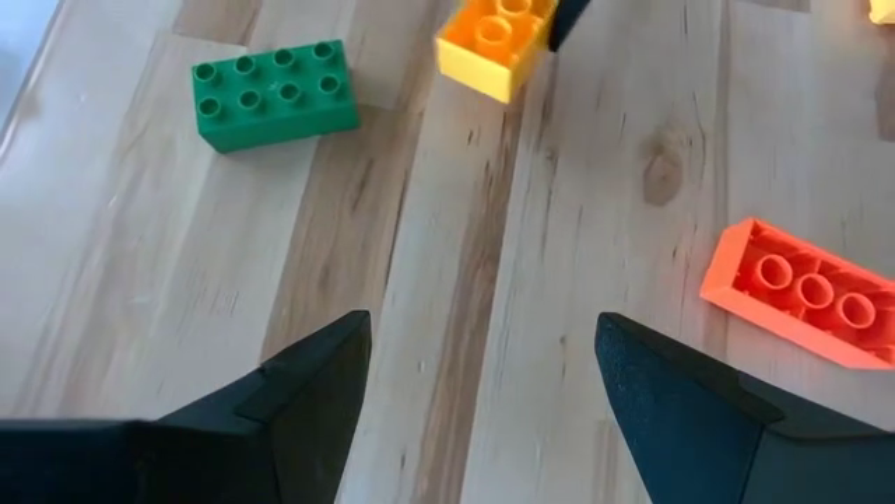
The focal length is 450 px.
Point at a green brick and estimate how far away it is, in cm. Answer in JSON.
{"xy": [273, 93], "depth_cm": 18.3}
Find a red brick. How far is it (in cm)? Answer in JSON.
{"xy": [811, 286], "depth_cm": 17.1}
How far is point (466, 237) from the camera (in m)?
0.192
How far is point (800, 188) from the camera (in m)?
0.199
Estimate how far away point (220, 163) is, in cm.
19.6
